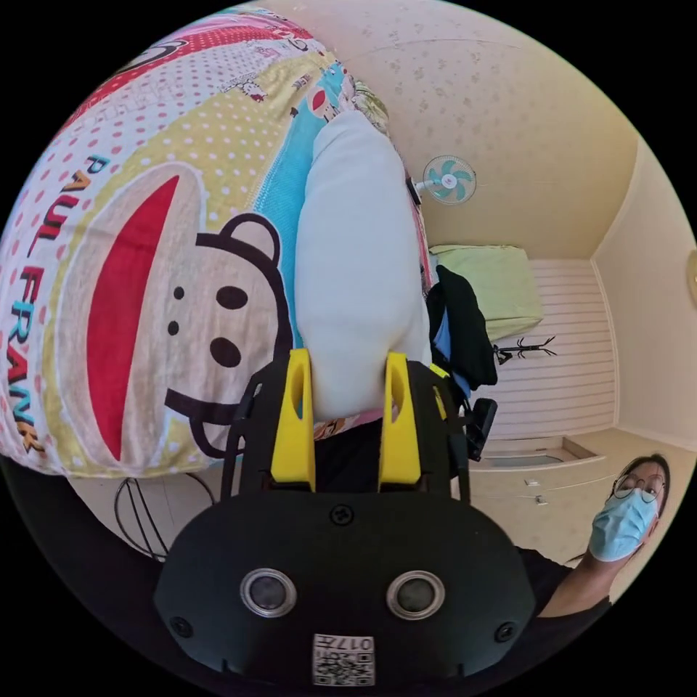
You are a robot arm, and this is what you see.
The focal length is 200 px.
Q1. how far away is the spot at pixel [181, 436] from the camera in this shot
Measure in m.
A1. roughly 0.10 m

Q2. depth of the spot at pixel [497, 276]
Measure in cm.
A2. roughly 179 cm

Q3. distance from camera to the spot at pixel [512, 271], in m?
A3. roughly 1.73 m

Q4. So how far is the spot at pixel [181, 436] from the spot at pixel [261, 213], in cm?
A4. roughly 19 cm

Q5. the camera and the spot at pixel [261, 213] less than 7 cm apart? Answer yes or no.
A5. no

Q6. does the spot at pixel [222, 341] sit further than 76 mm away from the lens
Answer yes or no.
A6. yes

